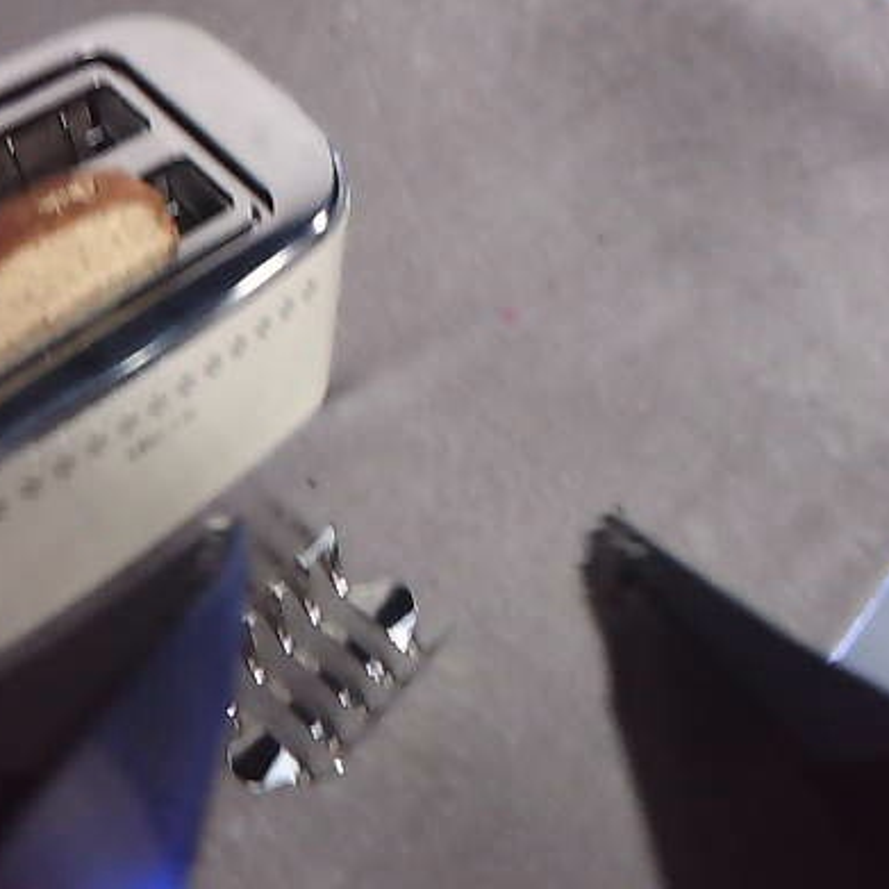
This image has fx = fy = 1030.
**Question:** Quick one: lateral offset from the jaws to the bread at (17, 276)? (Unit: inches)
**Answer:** 5.3 left

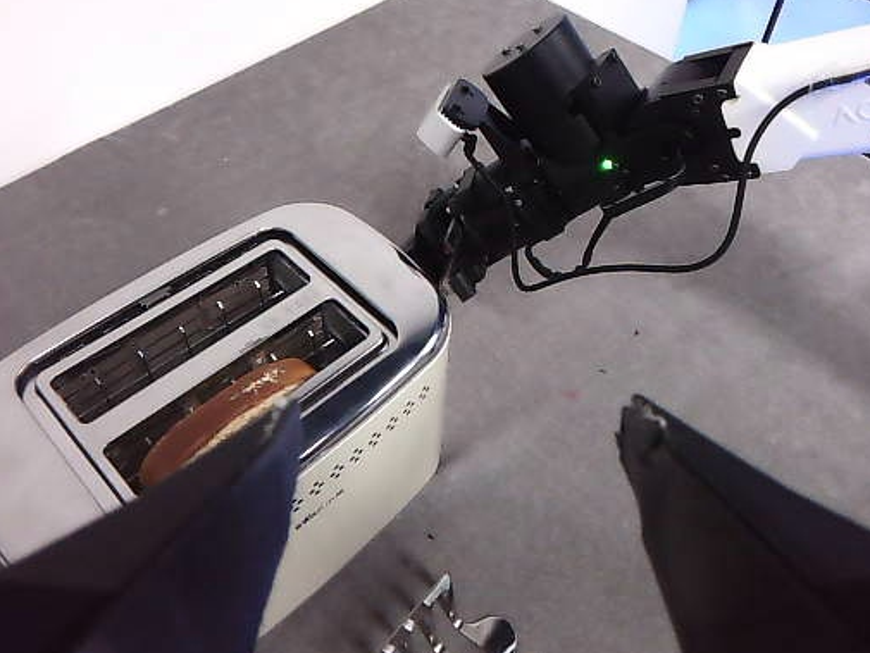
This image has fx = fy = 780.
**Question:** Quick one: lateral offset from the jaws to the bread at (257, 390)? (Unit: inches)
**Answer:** 4.1 left

